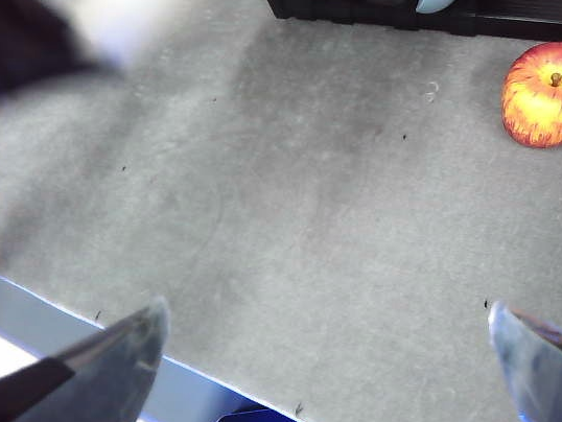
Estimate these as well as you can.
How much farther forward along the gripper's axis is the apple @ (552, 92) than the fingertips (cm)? 22.8cm in the pointing direction.
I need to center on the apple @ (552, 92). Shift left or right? Right, that's it.
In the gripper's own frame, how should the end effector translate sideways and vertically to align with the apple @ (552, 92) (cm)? It's 15.4cm to the right and 3.8cm up in the gripper's frame.
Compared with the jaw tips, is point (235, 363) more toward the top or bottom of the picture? Point (235, 363) is nearer the bottom of the picture than the jaw tips.
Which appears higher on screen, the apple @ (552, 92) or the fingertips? The apple @ (552, 92) is higher in the picture.
